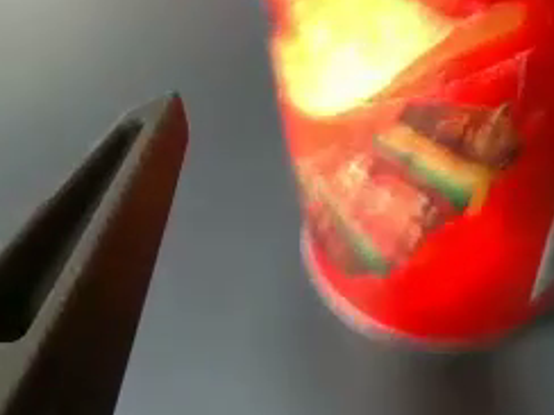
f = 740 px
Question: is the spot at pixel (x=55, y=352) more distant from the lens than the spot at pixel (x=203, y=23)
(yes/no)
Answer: No

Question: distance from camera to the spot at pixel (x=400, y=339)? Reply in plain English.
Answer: From the look of it, the spot at pixel (x=400, y=339) is 179mm from the camera.

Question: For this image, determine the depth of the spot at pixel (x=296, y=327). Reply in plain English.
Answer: The spot at pixel (x=296, y=327) is at a depth of 189mm.

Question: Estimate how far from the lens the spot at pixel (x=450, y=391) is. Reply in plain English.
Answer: Looking through the camera, the spot at pixel (x=450, y=391) is about 174mm away.

